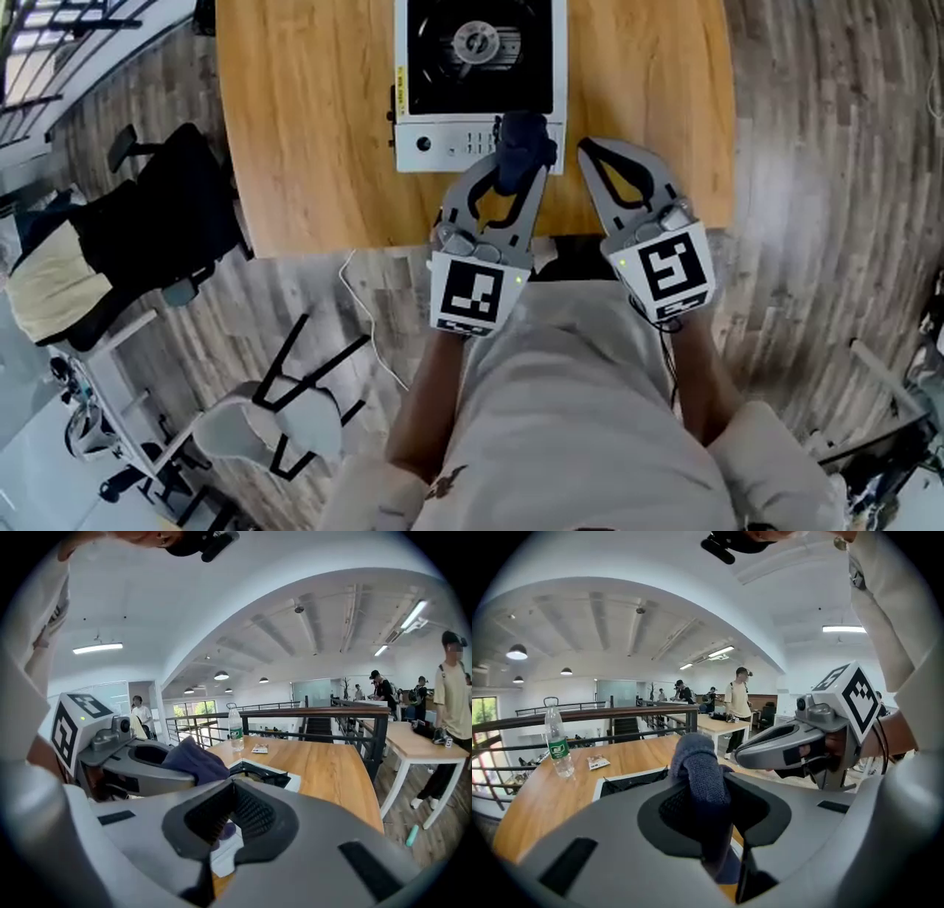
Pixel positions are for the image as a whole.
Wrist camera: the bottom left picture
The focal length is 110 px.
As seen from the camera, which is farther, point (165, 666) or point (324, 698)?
point (324, 698)

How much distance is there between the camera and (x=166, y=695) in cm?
527.9

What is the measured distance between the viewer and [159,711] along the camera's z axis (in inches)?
123.78

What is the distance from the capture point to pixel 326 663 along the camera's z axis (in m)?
4.102

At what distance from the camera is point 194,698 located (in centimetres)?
624.6

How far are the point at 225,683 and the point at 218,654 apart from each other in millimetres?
3074

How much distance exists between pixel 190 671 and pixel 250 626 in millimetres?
3607

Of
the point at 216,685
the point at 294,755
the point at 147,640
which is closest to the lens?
the point at 294,755

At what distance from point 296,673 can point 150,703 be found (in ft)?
22.225

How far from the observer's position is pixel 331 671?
4.100 metres

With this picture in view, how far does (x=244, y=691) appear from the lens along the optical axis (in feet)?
24.033

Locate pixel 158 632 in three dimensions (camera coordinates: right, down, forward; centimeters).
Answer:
(-224.7, -260.7, 226.4)

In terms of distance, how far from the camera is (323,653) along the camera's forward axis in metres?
3.998

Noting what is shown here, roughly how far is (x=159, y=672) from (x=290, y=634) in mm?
4813

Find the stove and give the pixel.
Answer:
(264, 773)

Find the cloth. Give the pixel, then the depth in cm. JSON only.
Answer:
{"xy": [194, 760], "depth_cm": 12.8}

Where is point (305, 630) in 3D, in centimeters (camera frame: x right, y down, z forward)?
(239.0, -328.1, 283.7)

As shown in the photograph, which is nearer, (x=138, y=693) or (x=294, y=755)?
(x=294, y=755)

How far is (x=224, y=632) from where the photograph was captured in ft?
4.145
